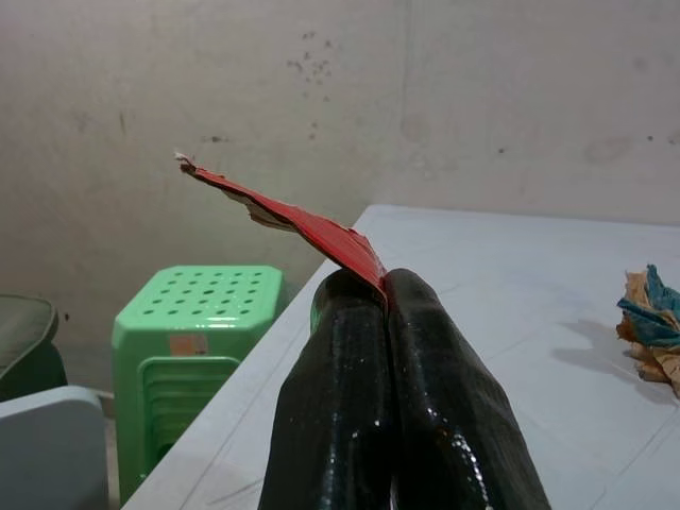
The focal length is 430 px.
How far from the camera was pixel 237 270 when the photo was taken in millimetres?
844

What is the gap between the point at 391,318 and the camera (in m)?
0.07

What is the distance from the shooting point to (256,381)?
298 millimetres

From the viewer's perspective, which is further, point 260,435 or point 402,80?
point 402,80

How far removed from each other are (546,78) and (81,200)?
103.9 cm

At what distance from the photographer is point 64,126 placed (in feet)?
3.02

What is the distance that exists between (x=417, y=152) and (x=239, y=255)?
0.45 metres

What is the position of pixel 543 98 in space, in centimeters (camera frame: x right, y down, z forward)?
(38.9, -31.0, 82.3)

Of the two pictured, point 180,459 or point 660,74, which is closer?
point 180,459

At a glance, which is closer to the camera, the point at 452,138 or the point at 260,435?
the point at 260,435

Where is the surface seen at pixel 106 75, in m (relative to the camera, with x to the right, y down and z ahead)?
(-0.491, -0.375, 0.869)

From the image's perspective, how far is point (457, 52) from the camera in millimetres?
811

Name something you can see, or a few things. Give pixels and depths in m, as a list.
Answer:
- wrapper (292,220): 0.081 m

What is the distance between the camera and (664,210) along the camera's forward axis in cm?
83.2

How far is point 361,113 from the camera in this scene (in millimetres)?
839

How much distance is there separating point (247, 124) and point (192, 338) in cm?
44.7

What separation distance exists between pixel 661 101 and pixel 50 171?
1298mm

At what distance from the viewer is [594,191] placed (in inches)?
33.06
